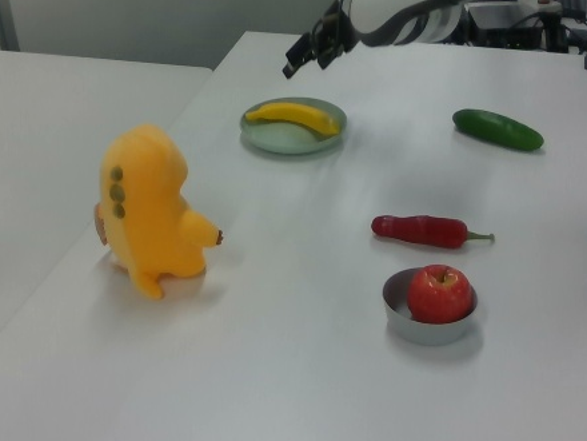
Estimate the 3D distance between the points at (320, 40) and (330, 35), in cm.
2.2
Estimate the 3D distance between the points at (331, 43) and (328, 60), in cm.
9.3
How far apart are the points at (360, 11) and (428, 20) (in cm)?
10.3
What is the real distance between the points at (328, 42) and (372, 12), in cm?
23.1
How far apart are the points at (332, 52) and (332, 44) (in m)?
0.08
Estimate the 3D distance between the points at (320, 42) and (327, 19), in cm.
3.9
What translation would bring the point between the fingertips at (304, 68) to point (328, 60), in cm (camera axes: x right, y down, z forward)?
4.4, -1.6, 0.7
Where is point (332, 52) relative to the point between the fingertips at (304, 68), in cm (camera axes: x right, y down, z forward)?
5.0, -2.8, -0.5
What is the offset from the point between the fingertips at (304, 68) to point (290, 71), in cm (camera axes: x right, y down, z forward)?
-3.2, 1.5, -4.6
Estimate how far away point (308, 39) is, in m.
1.35
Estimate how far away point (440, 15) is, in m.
1.18
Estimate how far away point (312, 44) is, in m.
1.35
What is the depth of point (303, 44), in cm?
135.8
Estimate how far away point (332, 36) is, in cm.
135.0
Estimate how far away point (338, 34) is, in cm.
134.1
